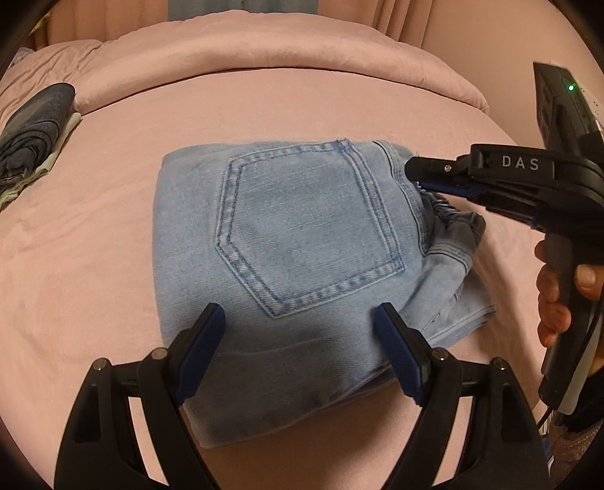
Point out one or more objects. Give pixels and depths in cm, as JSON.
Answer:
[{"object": "pants", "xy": [302, 271], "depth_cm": 12.5}, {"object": "wide bed", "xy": [125, 234], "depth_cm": 14.0}, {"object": "rolled pink duvet", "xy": [264, 64], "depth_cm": 35.1}]

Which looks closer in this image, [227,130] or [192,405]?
[192,405]

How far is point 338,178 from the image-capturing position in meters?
0.142

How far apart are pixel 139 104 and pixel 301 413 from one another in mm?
446

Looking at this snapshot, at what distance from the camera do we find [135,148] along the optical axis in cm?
19.7

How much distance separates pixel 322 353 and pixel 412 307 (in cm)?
6.0

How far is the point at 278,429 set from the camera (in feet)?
0.283

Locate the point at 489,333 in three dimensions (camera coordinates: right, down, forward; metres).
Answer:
(0.145, 0.068, 0.127)

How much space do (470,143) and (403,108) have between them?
13.5 cm

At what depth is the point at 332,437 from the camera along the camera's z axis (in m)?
0.088

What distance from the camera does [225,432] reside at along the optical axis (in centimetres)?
8.1

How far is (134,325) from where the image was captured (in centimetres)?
10.7

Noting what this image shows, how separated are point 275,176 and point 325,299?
78mm

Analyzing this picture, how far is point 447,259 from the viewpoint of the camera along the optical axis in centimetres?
13.3

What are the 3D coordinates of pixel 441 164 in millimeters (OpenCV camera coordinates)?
(101, -58, 139)

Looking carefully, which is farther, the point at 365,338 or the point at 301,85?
the point at 301,85

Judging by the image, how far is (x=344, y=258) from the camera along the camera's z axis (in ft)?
0.432
